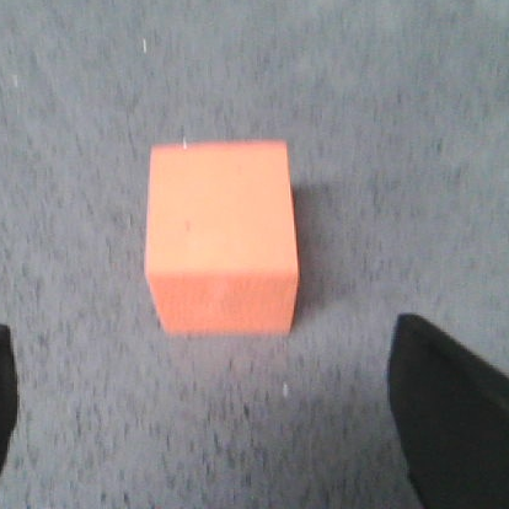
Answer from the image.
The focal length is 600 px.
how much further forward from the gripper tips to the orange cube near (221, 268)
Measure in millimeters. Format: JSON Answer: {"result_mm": 112}
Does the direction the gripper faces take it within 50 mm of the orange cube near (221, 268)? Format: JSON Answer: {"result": true}
